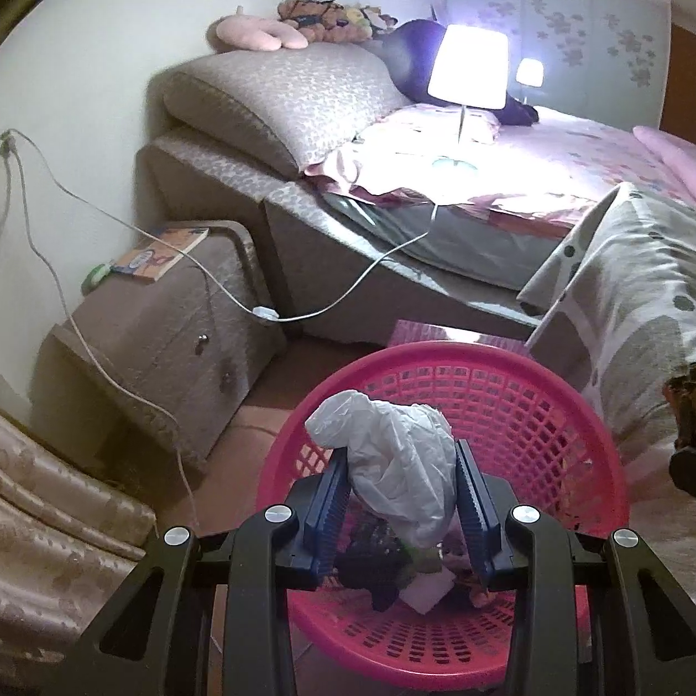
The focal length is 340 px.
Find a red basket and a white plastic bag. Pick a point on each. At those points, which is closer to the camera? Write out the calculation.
Red basket: pixel (532, 433), depth ≈ 23.1 cm
White plastic bag: pixel (399, 450), depth ≈ 10.3 cm
Depths: 10.3 < 23.1
Closer: white plastic bag
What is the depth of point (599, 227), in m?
0.300
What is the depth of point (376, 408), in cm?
11.1
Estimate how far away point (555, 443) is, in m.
0.214
